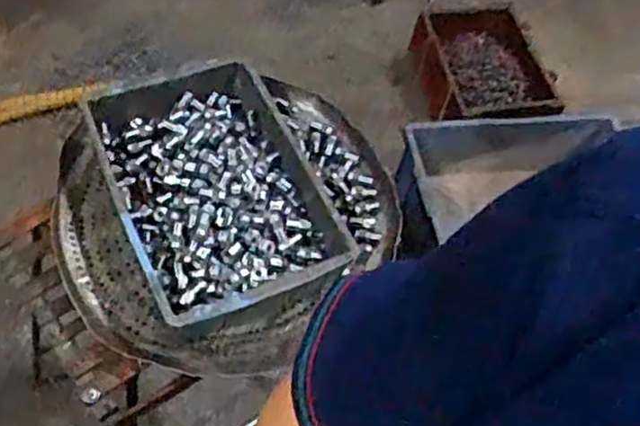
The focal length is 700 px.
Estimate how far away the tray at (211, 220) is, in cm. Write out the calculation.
Endpoints: (167, 78), (263, 302)
Real size ≈ 26.4 cm
Apparent size = sqrt((263 - 167)^2 + (302 - 78)^2) = 244 px
Distance from the camera = focal length * real size / apparent size = 700 * 26.4 / 244 = 75.7 cm
